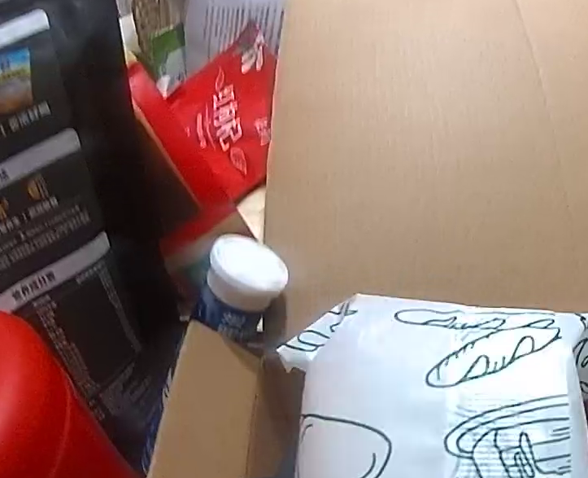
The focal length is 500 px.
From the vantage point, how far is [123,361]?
237 mm

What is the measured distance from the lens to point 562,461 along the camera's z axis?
0.06 metres

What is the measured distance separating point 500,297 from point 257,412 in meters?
0.11

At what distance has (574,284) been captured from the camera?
0.646 ft

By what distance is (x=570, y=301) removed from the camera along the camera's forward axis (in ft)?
0.64

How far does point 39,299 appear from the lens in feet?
0.67

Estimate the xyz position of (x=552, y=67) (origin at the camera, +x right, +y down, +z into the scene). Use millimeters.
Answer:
(137, -102, 242)

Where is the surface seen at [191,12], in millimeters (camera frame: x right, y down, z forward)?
(-101, -198, 406)

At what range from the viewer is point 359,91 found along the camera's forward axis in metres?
0.25

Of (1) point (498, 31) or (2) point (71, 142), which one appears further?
(1) point (498, 31)

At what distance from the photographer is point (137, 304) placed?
0.24m

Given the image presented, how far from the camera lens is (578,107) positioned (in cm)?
23.0

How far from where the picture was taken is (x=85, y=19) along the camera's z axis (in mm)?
186

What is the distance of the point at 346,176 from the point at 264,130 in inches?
4.75

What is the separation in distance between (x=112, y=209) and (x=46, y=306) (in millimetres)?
52

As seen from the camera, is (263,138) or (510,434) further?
(263,138)

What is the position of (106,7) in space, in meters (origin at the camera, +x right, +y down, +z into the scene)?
(-0.086, -0.099, 0.190)

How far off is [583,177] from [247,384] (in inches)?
7.23

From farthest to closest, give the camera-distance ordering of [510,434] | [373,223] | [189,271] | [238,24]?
[238,24], [189,271], [373,223], [510,434]

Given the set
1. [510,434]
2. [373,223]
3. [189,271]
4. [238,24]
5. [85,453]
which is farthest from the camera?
[238,24]

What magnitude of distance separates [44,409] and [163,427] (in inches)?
1.57

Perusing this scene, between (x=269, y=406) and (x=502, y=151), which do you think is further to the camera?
(x=502, y=151)

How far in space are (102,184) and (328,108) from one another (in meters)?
0.12
